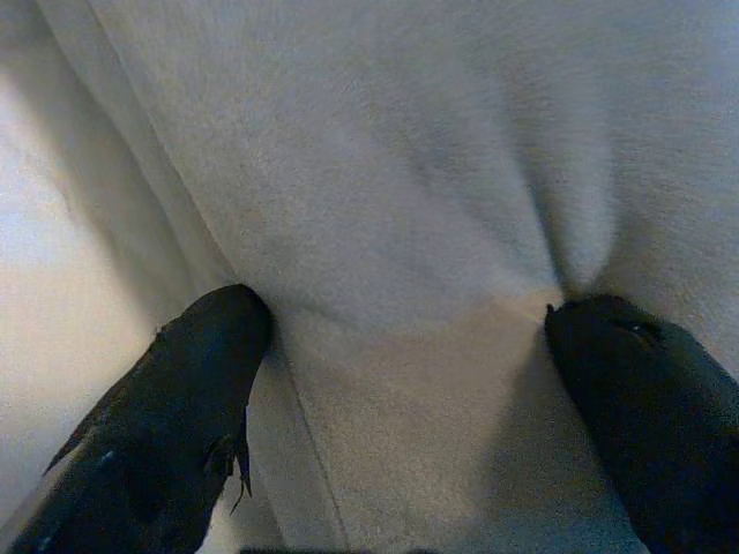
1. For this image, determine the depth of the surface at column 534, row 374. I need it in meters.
approximately 0.094 m
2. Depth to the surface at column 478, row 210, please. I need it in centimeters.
approximately 9.1 cm
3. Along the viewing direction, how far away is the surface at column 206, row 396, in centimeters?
approximately 7.2 cm
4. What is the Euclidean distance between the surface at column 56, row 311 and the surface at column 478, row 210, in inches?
approximately 4.1 in
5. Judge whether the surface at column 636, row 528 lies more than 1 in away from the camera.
yes
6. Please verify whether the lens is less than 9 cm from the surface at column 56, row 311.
no
